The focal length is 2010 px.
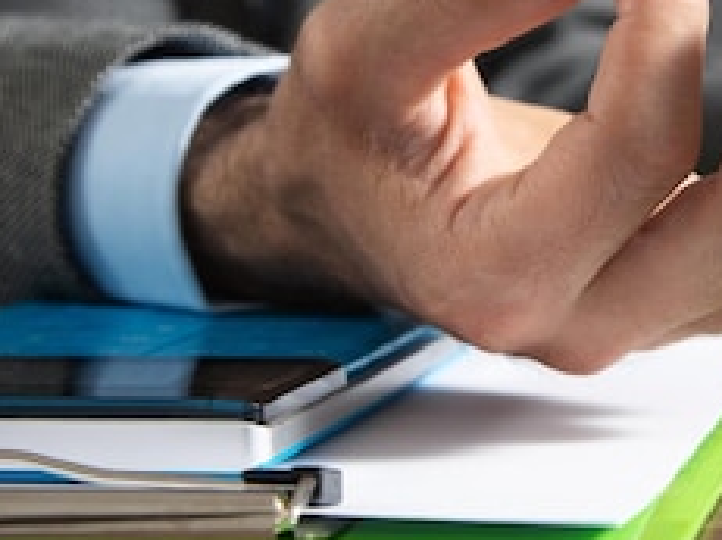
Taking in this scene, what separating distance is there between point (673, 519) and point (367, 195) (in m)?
0.15

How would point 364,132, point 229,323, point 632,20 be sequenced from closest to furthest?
point 632,20 → point 364,132 → point 229,323

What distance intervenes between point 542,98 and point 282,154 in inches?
25.5

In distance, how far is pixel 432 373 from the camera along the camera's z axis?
2.13ft

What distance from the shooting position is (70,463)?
476 mm

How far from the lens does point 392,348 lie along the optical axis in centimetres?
59

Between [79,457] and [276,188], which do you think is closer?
[79,457]

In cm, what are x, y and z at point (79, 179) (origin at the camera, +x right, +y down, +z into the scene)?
(-10, -3, 76)

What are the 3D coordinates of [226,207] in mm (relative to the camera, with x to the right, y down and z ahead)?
(-45, -21, 691)

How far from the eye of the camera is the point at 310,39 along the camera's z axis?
1.79 ft

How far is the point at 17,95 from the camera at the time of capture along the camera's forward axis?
30.8 inches

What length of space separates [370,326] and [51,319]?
0.12 meters

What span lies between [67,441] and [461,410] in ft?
0.45

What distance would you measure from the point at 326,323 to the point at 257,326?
0.9 inches

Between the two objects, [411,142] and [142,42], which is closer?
[411,142]

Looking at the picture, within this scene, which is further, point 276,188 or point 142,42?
point 142,42

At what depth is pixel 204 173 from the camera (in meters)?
0.71

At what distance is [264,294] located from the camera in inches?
28.1

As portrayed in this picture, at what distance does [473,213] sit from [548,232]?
3 centimetres

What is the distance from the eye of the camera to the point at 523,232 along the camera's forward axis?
505 mm

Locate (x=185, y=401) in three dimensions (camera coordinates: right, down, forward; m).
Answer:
(-0.04, 0.03, 0.48)

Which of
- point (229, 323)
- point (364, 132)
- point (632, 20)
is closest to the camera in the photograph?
point (632, 20)

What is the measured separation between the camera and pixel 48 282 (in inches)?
30.5
